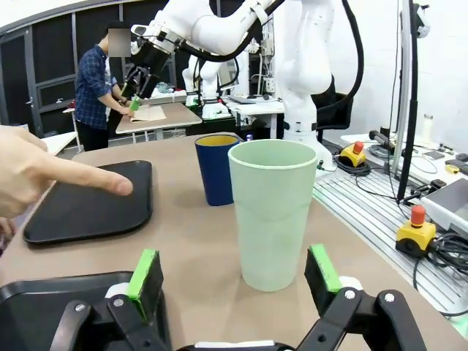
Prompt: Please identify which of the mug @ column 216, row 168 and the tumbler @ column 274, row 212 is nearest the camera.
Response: The tumbler.

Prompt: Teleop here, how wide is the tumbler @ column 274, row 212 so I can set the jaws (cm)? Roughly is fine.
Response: 7 cm.

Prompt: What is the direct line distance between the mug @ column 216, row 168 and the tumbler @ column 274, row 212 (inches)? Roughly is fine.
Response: 9 in.

